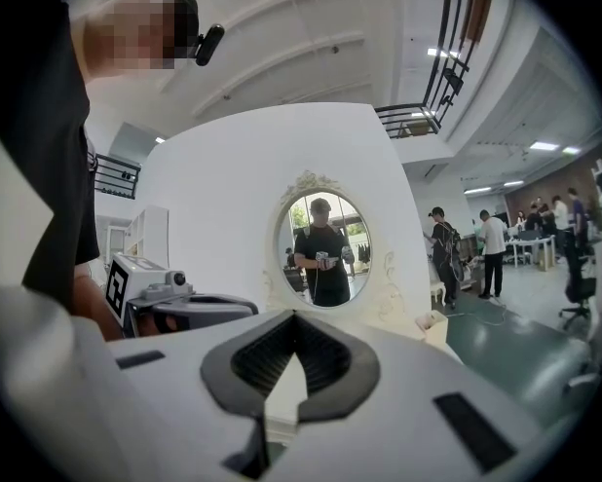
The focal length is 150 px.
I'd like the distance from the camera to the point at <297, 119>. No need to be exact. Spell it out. seventy-seven centimetres
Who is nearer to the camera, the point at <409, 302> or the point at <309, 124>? the point at <409, 302>
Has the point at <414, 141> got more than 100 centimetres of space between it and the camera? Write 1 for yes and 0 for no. 1
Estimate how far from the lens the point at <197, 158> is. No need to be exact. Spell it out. one hundred twelve centimetres
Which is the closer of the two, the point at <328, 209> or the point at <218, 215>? the point at <328, 209>
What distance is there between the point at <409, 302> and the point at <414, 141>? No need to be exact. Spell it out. two hundred sixty-nine centimetres
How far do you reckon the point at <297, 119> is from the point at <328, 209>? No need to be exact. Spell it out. sixty-five centimetres
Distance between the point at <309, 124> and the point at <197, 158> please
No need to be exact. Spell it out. one hundred eleven centimetres
